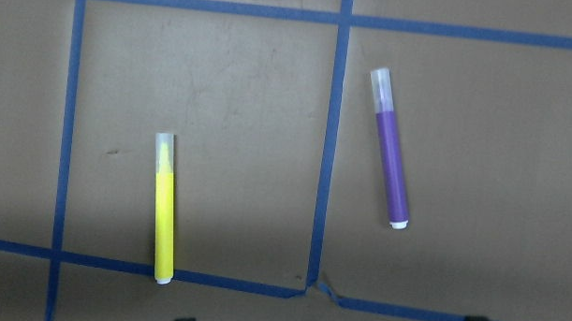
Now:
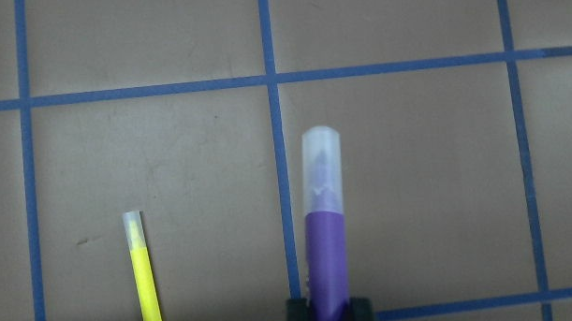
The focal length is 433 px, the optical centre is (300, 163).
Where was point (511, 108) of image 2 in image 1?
out of view
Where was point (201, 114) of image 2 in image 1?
[259, 44]
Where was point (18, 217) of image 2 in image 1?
[55, 112]
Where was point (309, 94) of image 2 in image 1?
[384, 47]
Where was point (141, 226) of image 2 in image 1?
[173, 150]
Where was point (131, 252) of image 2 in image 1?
[157, 175]
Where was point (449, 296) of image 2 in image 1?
out of view
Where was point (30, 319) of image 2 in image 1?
[50, 215]
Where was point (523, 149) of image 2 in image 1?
out of view
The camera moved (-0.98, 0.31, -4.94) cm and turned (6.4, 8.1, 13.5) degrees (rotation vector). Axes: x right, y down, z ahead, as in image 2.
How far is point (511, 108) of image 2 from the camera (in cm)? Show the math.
Match in image 1: out of view, so can't triangulate
Depth: about 44.2 cm
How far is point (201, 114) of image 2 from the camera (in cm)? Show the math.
Match in image 1: (259, 44)
Lens distortion: small
Corrected for the turn = (259, 44) rotated by (-6.4, -8.1, -13.5) degrees = (177, 112)
Parallax in x = 177 - 201 = -24 px
Pixels from centre = 177 - 300 = -123 px
Depth = (focal length * move right - pixels from centre * move ahead) / parallax = (433 * (-0.98) - (-123) * (-4.94)) / (-24) = (-424.34 - 607.62) / (-24) = -1031.96 / (-24) = 43.0 cm
